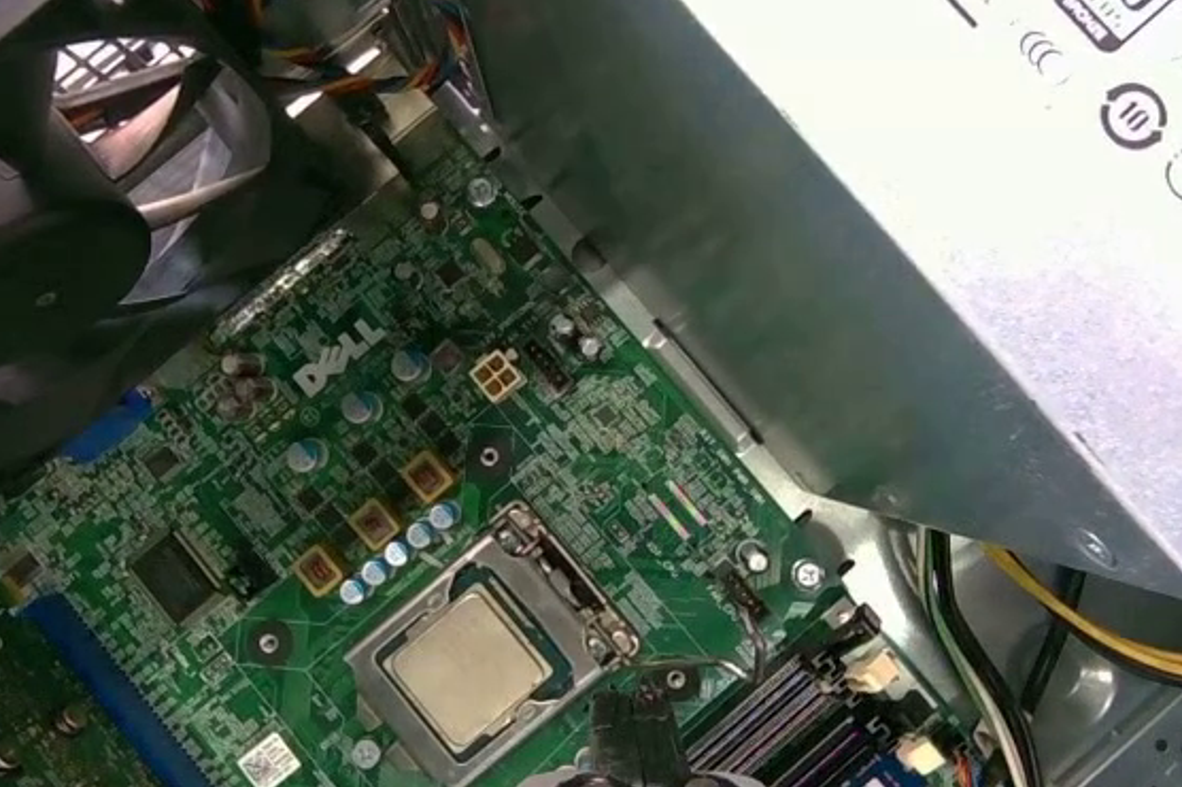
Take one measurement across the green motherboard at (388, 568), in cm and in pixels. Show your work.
Real span ≈ 15.9 cm
Opposite edges: (180, 741), (647, 355)
Span in pixels = √((647 − 180)² + (741 − 355)²) = 606 px
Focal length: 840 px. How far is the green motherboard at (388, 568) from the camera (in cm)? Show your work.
Distance = focal length × real span ÷ span in pixels = 840 × 15.9 ÷ 606 = 22.0 cm
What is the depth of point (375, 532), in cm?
21.4
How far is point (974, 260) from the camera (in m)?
0.082
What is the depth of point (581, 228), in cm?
23.2
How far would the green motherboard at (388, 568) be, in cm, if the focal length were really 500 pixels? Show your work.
Distance = focal length × real span ÷ span in pixels = 500 × 15.9 ÷ 606 = 13.1 cm
